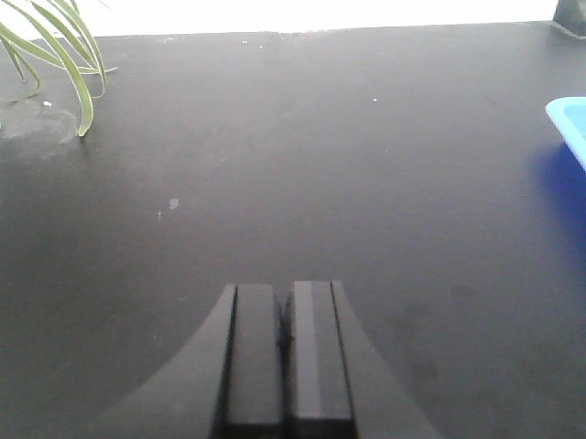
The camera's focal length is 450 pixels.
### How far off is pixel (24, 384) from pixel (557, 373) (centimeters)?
The distance separating pixel (557, 373) and pixel (24, 384) is roughly 28.4 centimeters.

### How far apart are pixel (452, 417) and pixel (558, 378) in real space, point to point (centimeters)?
Between pixel (452, 417) and pixel (558, 378), the distance is 6.4 centimeters.

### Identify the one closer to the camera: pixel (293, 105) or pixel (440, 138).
Weighing pixel (293, 105) against pixel (440, 138) for camera distance, the nearer is pixel (440, 138).

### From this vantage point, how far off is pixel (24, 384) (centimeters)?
In this image, the depth of pixel (24, 384) is roughly 24.9 centimeters.

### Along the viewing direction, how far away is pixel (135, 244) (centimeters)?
The picture puts pixel (135, 244) at a depth of 33.9 centimeters.

